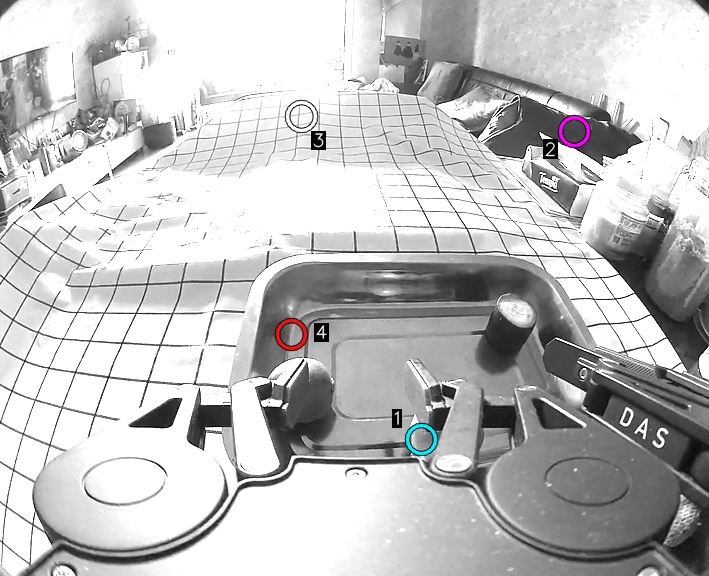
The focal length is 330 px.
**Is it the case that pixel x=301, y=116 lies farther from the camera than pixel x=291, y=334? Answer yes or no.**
Yes.

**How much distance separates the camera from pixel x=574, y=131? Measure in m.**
Approx. 0.690 m.

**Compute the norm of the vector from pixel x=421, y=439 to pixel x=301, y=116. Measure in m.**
Approx. 0.600 m.

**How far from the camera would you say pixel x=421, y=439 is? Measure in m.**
Approx. 0.155 m.

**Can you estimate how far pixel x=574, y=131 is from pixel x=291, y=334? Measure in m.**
Approx. 0.913 m.

